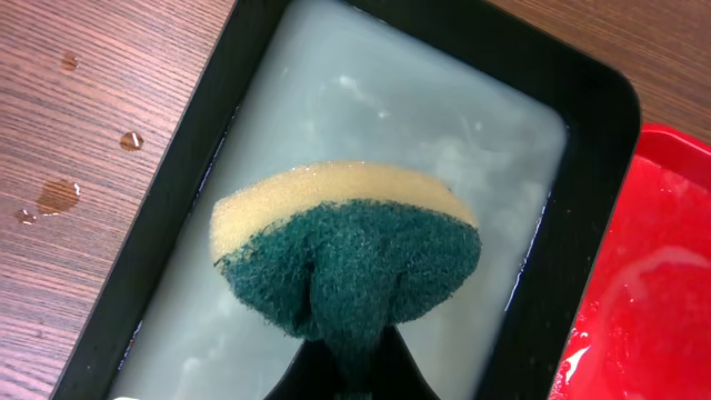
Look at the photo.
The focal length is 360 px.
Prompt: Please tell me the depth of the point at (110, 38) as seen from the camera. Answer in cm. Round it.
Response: 18 centimetres

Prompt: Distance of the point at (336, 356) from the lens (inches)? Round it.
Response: 3 inches

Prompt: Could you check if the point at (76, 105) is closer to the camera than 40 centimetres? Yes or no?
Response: yes

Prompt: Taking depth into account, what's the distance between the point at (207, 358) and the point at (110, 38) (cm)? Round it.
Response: 16 centimetres

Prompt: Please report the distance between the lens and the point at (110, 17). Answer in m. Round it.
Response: 0.18 metres

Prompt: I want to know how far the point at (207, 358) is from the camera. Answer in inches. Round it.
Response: 7 inches

